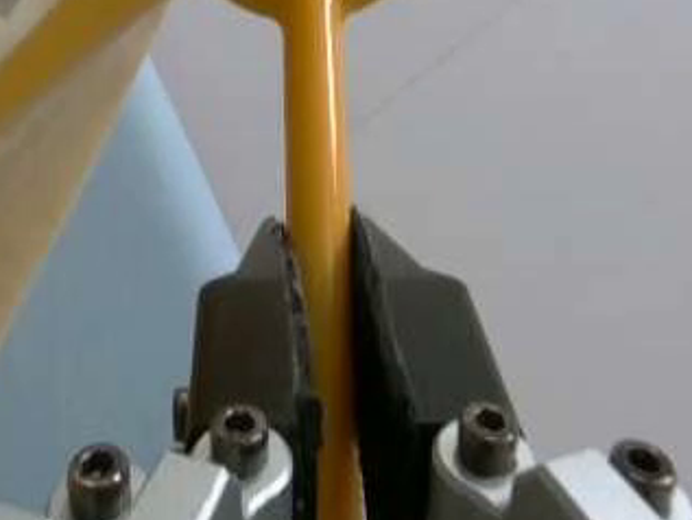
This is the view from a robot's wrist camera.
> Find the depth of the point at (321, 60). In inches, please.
5.4 inches.
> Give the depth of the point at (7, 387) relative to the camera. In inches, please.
21.2 inches.
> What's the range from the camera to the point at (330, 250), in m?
0.129 meters.
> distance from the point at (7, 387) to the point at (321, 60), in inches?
19.4 inches.
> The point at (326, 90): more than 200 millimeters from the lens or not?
Nope.
